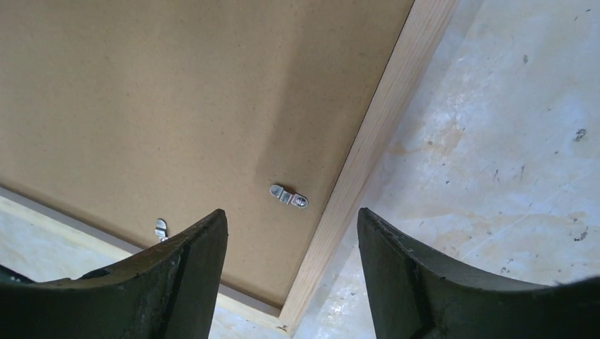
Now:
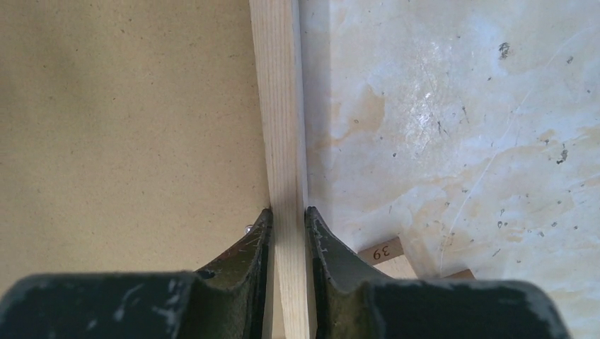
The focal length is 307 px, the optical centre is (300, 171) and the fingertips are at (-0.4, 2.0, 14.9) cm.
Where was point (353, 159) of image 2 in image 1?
[411, 172]
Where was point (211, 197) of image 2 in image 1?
[280, 160]
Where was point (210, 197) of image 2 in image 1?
[280, 160]
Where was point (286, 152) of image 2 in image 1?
[371, 152]
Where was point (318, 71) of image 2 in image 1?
[419, 90]
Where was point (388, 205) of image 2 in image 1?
[422, 220]
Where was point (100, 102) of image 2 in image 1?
[223, 43]
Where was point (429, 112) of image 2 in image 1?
[493, 159]
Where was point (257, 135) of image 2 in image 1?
[349, 127]
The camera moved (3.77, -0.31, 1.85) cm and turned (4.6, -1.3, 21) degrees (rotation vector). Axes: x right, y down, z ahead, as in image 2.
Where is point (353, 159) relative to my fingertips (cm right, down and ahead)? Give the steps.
In image 1: (411, 172)
Lens distortion: small
With the camera's turn undone = (411, 172) rotated by (-4.6, 1.3, -21) degrees = (416, 155)
Disparity in x = 416 - 353 = 63 px
Pixels from centre = 416 - 300 = 116 px
Depth = (focal length * move right - pixels from centre * move ahead) / disparity = (307 * 3.77 - 116 * 1.85) / 63 = (1157.39 - 214.6) / 63 = 942.79 / 63 = 15.0 cm
Right of the camera = (x - centre x) * depth / focal length = (353 - 300) * 15.0 / 307 = 2.6 cm
Down from the camera = (y - centre y) * depth / focal length = (159 - 171) * 15.0 / 307 = -0.6 cm
Offset = (right, down, depth) - fingertips = (2.6, -0.6, 15.0) - (-0.4, 2.0, 14.9) = (3.0, -2.6, 0.1) cm
Between the fingers? no
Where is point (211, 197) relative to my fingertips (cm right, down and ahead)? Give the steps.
In image 1: (280, 160)
Lens distortion: small
With the camera's turn undone = (280, 160) rotated by (-4.6, 1.3, -21) degrees = (289, 191)
Disparity in x = 289 - 211 = 78 px
Pixels from centre = 289 - 300 = -11 px
Depth = (focal length * move right - pixels from centre * move ahead) / disparity = (307 * 3.77 - (-11) * 1.85) / 78 = (1157.39 - (-20.35)) / 78 = 1177.74 / 78 = 15.1 cm
Right of the camera = (x - centre x) * depth / focal length = (211 - 300) * 15.1 / 307 = -4.4 cm
Down from the camera = (y - centre y) * depth / focal length = (197 - 171) * 15.1 / 307 = 1.3 cm
Offset = (right, down, depth) - fingertips = (-4.4, 1.3, 15.1) - (-0.4, 2.0, 14.9) = (-4.0, -0.7, 0.2) cm
Between the fingers? maybe
